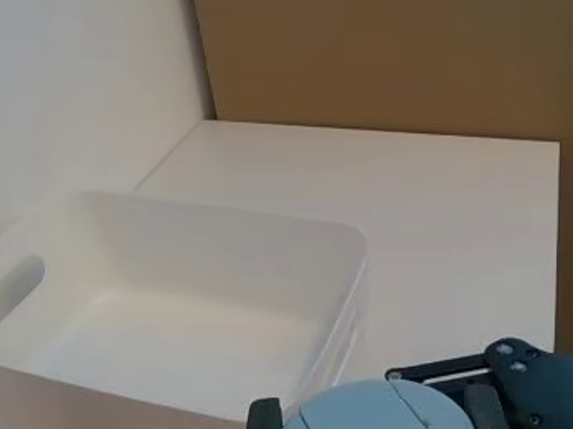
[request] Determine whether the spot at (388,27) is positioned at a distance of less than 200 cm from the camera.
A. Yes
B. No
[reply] A
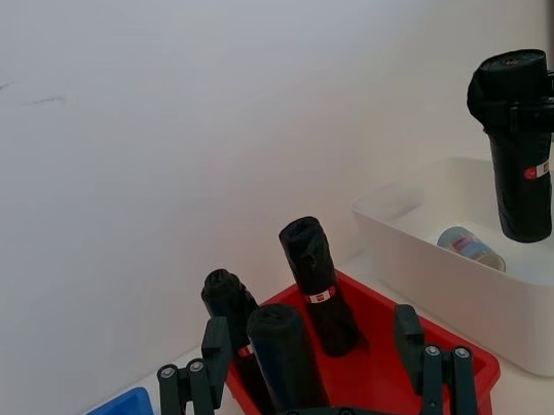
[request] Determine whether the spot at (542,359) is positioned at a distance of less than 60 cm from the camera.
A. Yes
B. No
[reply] A
